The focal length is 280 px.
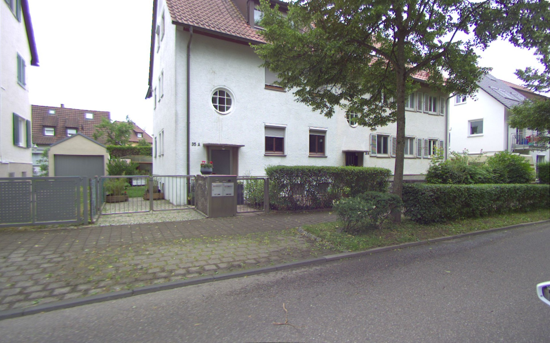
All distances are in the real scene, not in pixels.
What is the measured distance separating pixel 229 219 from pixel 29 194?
4699 millimetres

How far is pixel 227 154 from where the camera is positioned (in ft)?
39.3

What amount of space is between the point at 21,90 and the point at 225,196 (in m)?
13.1

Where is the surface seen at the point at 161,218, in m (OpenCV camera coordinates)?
(-3.24, 1.21, 7.87)

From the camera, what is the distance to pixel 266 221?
7577 millimetres

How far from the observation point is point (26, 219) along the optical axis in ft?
21.3

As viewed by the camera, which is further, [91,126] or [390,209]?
[91,126]

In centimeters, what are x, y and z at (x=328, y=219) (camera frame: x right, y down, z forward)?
(150, 130, 833)

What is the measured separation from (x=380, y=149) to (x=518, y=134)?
50.0 ft

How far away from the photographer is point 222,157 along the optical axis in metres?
11.9

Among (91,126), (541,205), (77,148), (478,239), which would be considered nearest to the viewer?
(478,239)

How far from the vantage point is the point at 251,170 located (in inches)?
482

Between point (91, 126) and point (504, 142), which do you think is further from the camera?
point (91, 126)

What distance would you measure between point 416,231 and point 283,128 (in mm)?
7750

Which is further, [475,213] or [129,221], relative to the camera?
[475,213]

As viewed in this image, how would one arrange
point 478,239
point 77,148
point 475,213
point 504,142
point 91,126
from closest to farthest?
point 478,239 → point 475,213 → point 77,148 → point 504,142 → point 91,126

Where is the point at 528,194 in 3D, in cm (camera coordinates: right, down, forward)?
(1024, 83, 1150)

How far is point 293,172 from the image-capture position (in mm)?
9822

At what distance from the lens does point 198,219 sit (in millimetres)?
7825

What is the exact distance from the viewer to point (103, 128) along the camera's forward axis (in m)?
28.7

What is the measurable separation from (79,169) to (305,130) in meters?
16.6

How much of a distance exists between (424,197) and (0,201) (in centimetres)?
1008

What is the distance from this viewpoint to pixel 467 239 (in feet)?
22.1
